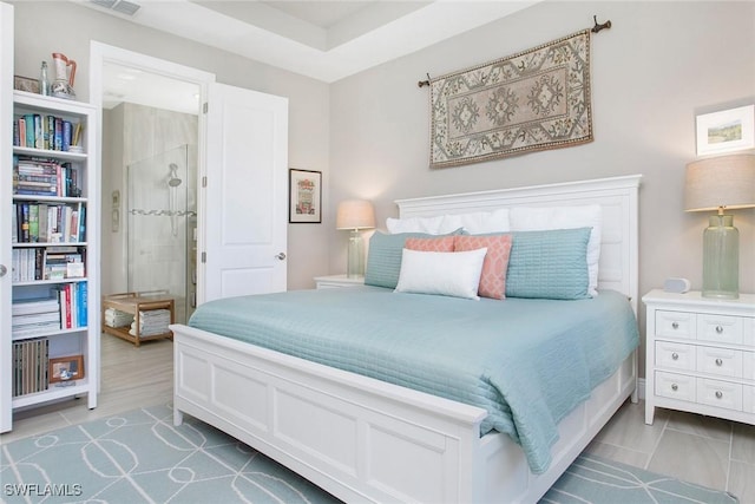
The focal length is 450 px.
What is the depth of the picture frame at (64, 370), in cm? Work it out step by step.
Edges: (48, 369), (84, 369)
Physical size ≈ 21.2 cm
Apparent size = 84 - 48 = 36 px
Distance from the camera = focal length · physical size / apparent size = 450 · 21.2 / 36 = 265.0 cm
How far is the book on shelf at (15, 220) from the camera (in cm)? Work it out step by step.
Edges: (14, 203), (15, 243)
Physical size ≈ 22.0 cm
Apparent size = √((15 - 14)² + (243 - 203)²) = 40 px
Distance from the camera = focal length · physical size / apparent size = 450 · 22.0 / 40 = 247.5 cm
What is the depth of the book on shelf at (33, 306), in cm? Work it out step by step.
Edges: (12, 309), (59, 304)
Physical size ≈ 27.1 cm
Apparent size = √((59 - 12)² + (309 - 304)²) = 47 px
Distance from the camera = focal length · physical size / apparent size = 450 · 27.1 / 47 = 259.5 cm
